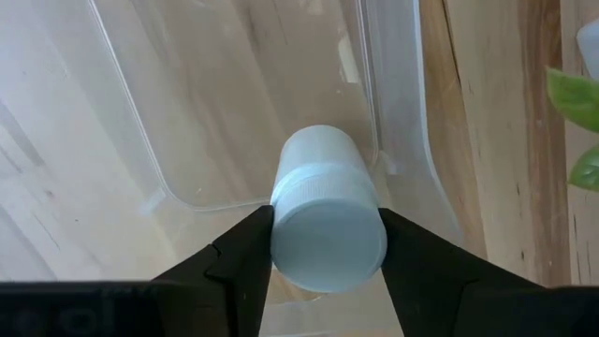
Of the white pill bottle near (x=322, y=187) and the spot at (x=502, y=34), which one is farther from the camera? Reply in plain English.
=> Given the spot at (x=502, y=34) and the white pill bottle near (x=322, y=187), the farther one from the lens is the spot at (x=502, y=34).
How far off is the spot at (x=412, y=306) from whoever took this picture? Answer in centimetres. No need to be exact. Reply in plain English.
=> The spot at (x=412, y=306) is at a depth of 8 centimetres.
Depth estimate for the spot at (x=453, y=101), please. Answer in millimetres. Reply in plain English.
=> From the viewpoint of this photo, the spot at (x=453, y=101) is 146 millimetres away.
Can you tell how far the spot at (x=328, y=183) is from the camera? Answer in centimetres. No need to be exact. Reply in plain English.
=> The spot at (x=328, y=183) appears at a camera distance of 10 centimetres.
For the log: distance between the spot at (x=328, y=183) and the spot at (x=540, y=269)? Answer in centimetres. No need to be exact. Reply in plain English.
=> As the crow flies, the spot at (x=328, y=183) to the spot at (x=540, y=269) is 17 centimetres.
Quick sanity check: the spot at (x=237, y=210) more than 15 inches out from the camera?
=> No
